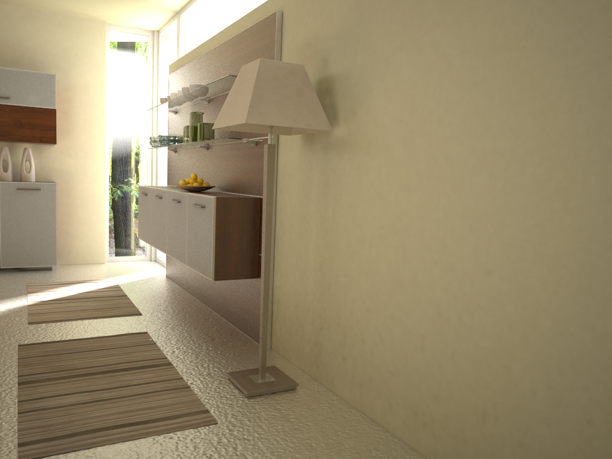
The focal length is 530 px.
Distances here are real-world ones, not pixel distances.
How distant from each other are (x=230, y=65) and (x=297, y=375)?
2443 mm

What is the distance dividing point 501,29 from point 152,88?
19.0ft

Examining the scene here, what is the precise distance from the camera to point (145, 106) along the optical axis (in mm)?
6908

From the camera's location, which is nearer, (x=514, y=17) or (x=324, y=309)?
(x=514, y=17)

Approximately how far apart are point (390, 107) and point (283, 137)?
3.70 ft

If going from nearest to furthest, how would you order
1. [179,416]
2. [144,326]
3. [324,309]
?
[179,416], [324,309], [144,326]

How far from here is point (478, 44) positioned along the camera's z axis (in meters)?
2.00

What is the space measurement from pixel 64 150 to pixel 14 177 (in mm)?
639

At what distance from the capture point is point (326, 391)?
297 centimetres

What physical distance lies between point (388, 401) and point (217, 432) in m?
0.81

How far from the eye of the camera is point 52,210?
610cm

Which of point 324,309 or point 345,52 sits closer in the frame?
point 345,52

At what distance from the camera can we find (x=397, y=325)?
244 centimetres

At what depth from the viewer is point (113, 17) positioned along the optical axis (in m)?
6.31

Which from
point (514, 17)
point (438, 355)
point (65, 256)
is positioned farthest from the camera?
point (65, 256)

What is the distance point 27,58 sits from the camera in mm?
6116

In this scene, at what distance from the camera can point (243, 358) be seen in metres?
3.44

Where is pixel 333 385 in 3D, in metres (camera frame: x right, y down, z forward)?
(0.15, 0.87, 2.94)

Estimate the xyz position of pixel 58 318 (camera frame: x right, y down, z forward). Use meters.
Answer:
(-1.96, 0.70, 4.20)

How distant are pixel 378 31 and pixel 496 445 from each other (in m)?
1.88

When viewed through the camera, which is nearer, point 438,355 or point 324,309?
point 438,355

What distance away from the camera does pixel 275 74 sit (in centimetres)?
272

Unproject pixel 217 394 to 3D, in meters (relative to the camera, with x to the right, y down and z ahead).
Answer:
(-0.48, 0.89, 2.87)
